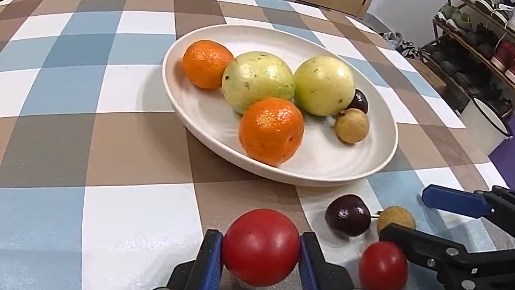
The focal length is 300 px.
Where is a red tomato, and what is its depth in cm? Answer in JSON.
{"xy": [261, 247], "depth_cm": 10.7}
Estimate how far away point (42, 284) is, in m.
0.122
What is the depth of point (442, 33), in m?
1.653
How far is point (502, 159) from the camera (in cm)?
112.9
